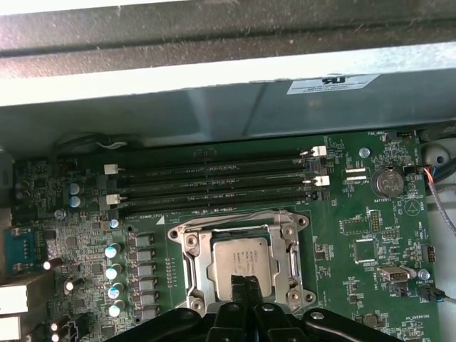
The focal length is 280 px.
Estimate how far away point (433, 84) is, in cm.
11.4
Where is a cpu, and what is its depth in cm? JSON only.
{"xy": [241, 265], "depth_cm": 19.7}
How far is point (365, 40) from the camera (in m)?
0.06
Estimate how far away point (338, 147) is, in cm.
21.1
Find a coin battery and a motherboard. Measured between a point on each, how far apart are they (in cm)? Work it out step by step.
Coin battery: at (390, 183), depth ≈ 20.4 cm
Motherboard: at (370, 213), depth ≈ 20.9 cm
Gap across the image ≈ 2.5 cm
Depth gap = 20.9 − 20.4 = 0.5 cm
Straight-line distance = √(gap across the image² + depth gap²) = √(2.5² + 0.5²) = 2.5 cm
